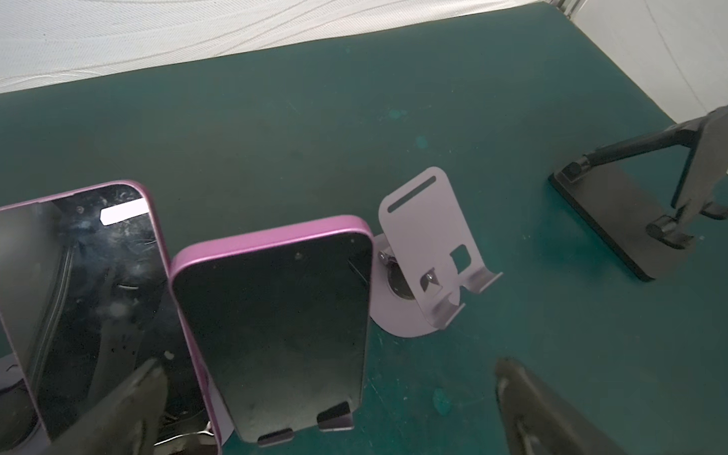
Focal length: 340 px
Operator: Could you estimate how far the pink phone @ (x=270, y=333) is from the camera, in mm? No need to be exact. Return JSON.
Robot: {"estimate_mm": 137}
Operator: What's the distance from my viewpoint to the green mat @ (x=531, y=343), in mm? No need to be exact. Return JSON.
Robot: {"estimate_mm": 289}
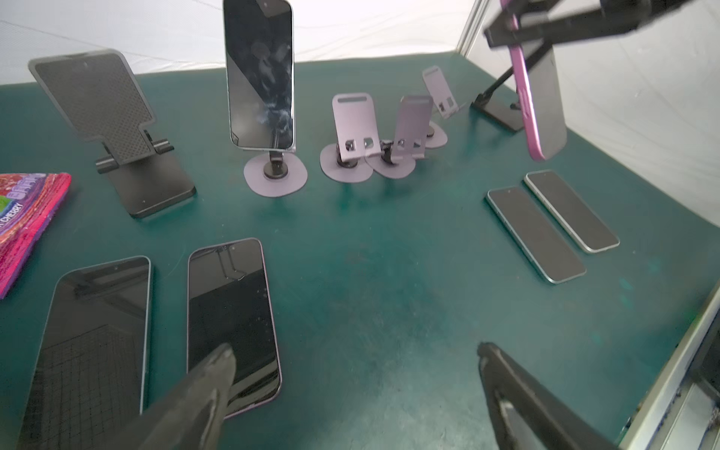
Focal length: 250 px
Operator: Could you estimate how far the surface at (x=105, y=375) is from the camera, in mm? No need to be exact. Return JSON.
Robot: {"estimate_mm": 198}
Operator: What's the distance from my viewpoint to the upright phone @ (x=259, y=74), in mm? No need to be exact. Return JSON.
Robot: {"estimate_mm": 279}
